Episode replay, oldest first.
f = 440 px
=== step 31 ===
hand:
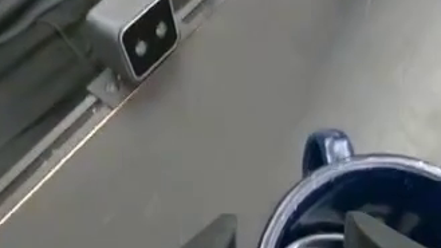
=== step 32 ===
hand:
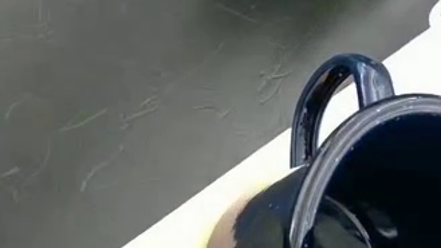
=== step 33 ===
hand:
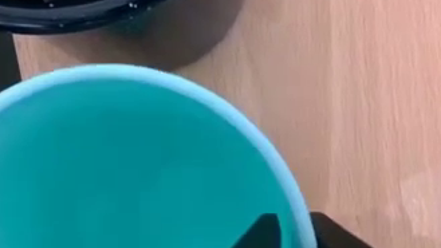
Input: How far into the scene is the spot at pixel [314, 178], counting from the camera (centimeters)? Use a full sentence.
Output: The camera sees the spot at pixel [314, 178] at a depth of 17.9 cm.
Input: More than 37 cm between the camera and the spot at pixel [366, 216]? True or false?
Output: false
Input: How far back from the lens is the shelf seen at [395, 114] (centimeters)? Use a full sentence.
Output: The depth of the shelf seen at [395, 114] is 17.9 cm.
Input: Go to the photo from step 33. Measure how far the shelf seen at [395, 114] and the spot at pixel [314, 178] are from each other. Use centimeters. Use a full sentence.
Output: The shelf seen at [395, 114] and the spot at pixel [314, 178] sit about 4.3 cm from each other.
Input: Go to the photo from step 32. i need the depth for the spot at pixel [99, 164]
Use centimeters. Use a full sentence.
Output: The camera sees the spot at pixel [99, 164] at a depth of 23.6 cm.
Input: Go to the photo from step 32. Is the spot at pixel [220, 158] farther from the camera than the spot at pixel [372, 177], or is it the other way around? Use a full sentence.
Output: Between the spot at pixel [220, 158] and the spot at pixel [372, 177], the one lying at greater depth is the spot at pixel [220, 158].
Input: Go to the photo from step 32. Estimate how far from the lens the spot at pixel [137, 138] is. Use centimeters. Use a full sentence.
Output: From the lens, the spot at pixel [137, 138] is about 24.7 cm away.
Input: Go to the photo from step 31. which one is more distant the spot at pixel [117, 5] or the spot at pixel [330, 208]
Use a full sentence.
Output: For the spot at pixel [117, 5] versus the spot at pixel [330, 208], the deeper object is the spot at pixel [117, 5].
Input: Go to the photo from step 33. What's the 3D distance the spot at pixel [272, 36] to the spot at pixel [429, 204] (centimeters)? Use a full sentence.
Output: The Euclidean distance from the spot at pixel [272, 36] to the spot at pixel [429, 204] measures 9.7 cm.
